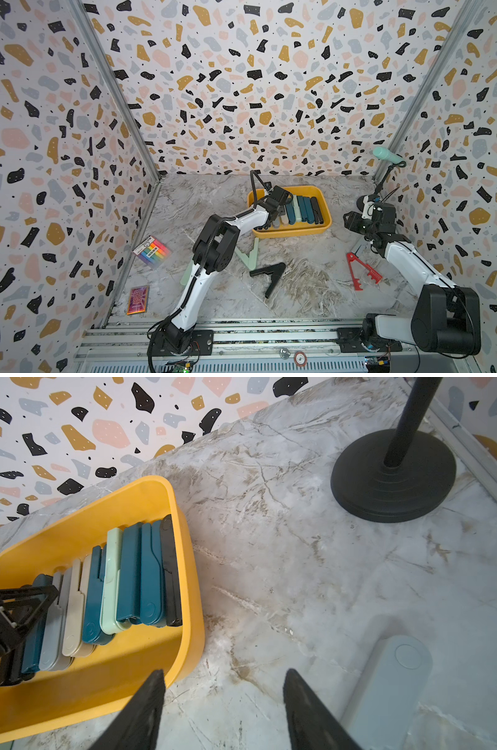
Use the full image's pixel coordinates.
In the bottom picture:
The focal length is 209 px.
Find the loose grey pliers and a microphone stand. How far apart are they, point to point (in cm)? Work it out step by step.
Loose grey pliers: at (389, 684), depth: about 16.0 cm
Microphone stand: at (392, 476), depth: about 22.4 cm
Difference in the image plane: about 18.1 cm
Depth difference = 22.4 - 16.0 = 6.4 cm
Total distance = sqrt(difference in the image plane^2 + depth difference^2) = sqrt(18.1^2 + 6.4^2) = 19.2 cm
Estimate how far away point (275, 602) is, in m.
0.237
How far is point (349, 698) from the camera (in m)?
0.186
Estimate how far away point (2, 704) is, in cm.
29.7
